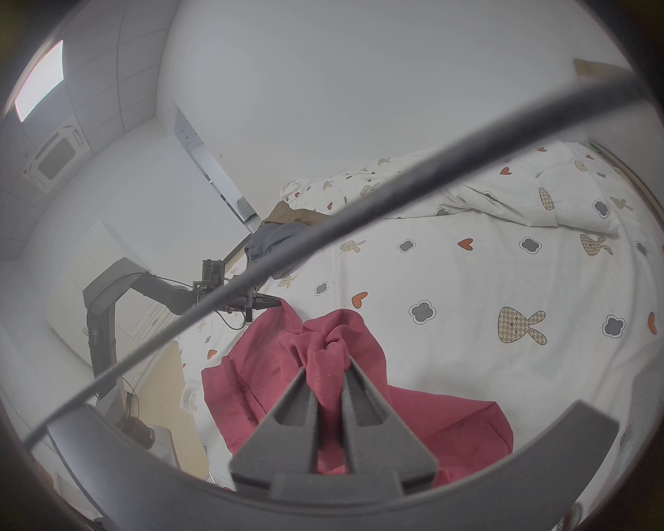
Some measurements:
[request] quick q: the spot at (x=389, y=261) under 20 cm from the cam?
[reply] no
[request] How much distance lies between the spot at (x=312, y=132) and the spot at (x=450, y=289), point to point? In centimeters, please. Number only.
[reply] 123
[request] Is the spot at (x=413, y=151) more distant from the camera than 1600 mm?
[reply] no
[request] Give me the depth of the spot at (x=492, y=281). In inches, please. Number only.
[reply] 10
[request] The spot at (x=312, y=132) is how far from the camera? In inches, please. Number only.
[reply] 40
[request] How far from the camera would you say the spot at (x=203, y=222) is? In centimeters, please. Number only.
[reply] 266
